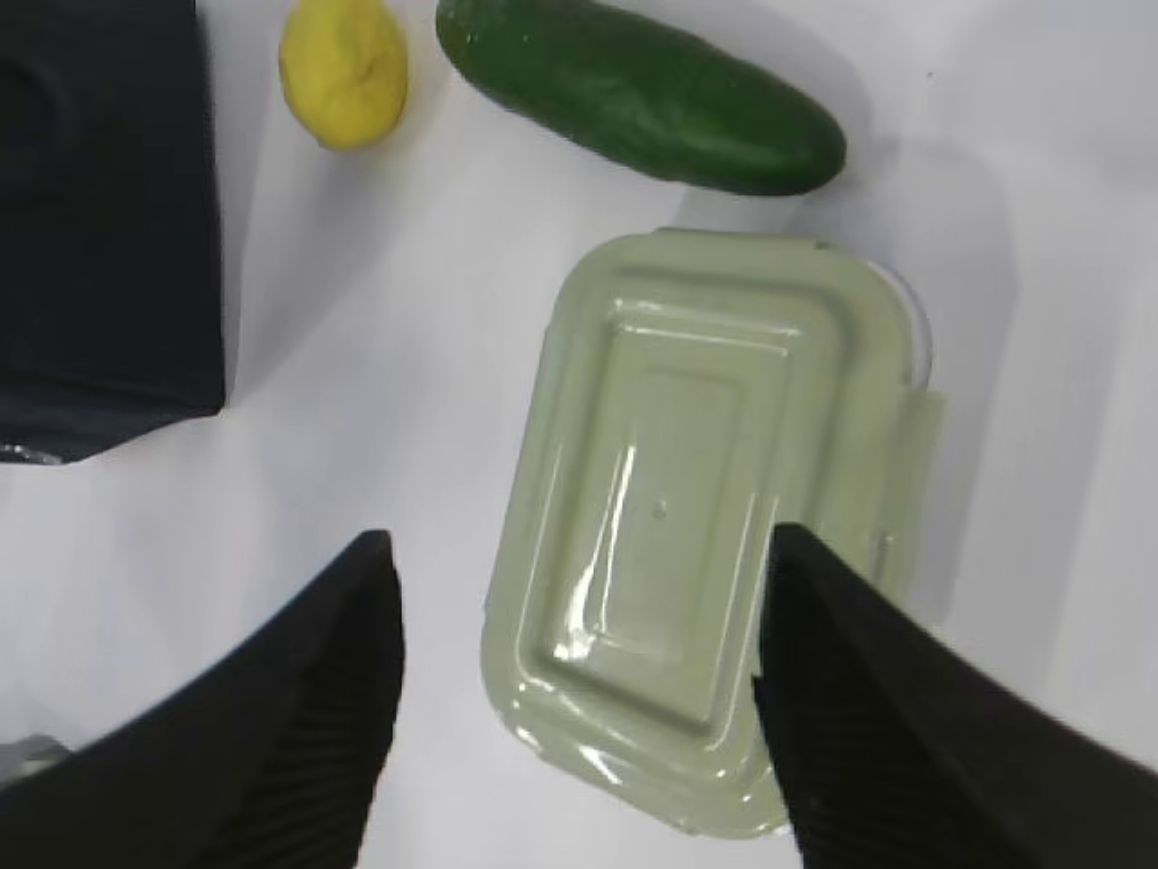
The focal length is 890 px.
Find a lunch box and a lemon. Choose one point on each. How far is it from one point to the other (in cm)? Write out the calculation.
Lunch box: at (713, 525), depth ≈ 21.7 cm
Lemon: at (342, 67), depth ≈ 34.9 cm
Offset across the image ≈ 20.4 cm
Depth offset = 34.9 − 21.7 = 13.2 cm
Distance = √(offset across the image² + depth offset²) = √(20.4² + 13.2²) = 24.3 cm
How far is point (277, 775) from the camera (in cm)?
7.5
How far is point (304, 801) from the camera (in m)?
0.083
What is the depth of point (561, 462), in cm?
24.2
